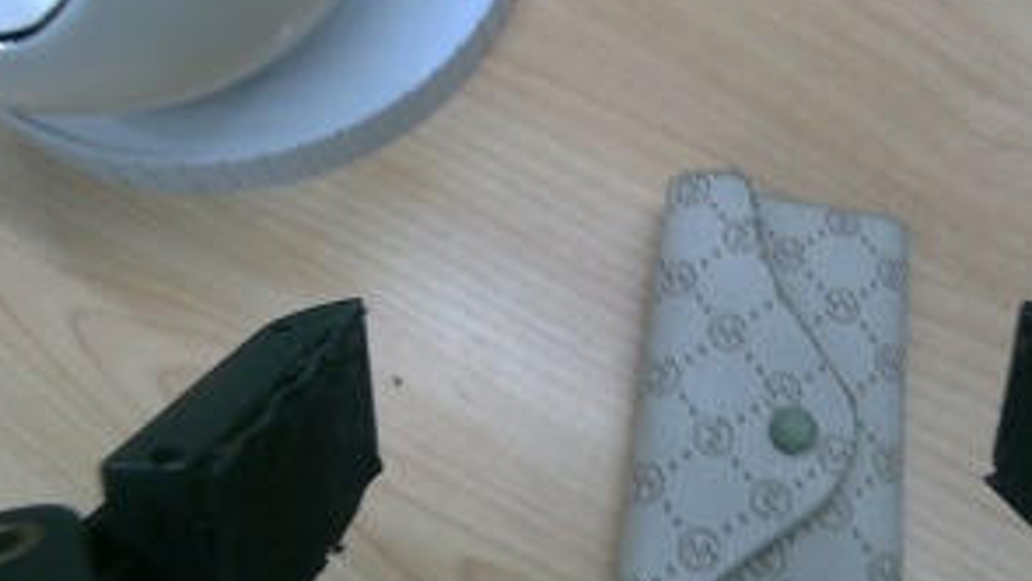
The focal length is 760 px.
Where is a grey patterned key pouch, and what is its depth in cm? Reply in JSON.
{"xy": [760, 554], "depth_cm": 16.2}
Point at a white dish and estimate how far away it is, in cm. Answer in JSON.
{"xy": [390, 54], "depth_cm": 20.5}
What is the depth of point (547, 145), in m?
0.21
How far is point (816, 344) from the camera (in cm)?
17.3
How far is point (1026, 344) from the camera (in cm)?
8.8
